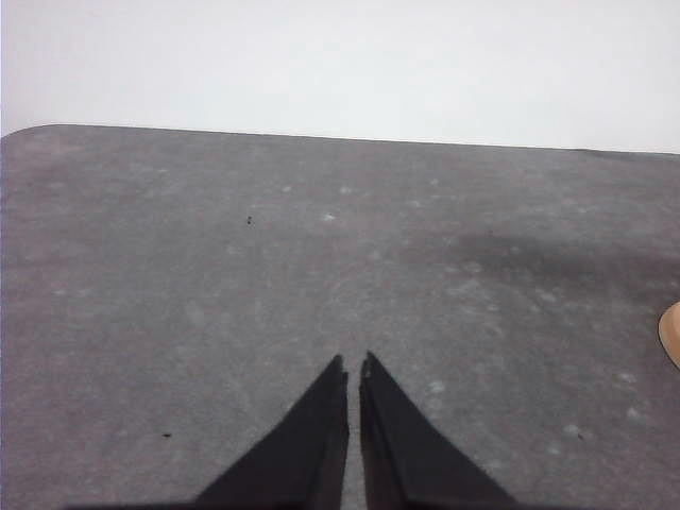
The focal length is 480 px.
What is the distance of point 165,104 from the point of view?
0.672 m

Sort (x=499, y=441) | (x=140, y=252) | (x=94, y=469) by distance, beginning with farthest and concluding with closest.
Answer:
1. (x=140, y=252)
2. (x=499, y=441)
3. (x=94, y=469)

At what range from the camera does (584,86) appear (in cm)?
68.0

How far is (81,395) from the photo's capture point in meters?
0.269

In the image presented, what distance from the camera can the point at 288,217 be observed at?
0.477m

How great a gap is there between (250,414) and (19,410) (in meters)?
0.122

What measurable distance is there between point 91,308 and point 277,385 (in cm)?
15.1

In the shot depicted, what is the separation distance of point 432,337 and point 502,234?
18.6cm

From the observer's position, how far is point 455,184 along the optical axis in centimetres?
58.2

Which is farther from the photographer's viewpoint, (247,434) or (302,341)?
(302,341)

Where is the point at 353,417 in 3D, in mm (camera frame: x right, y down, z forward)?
(0, 38, 113)

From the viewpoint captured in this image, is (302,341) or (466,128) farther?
(466,128)

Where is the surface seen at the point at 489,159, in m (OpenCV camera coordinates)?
(0.187, -0.131, 0.669)

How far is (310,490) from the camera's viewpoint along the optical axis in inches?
2.78

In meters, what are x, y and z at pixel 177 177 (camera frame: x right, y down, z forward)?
(-0.198, -0.086, 0.544)

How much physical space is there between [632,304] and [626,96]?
1.438 feet

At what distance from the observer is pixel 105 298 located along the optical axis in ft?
1.138

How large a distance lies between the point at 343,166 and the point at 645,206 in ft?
1.172

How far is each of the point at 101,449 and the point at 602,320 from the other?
0.336 meters

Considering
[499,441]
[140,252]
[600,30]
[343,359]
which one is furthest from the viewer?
[600,30]

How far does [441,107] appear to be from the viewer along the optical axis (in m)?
0.688

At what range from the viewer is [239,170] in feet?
1.891
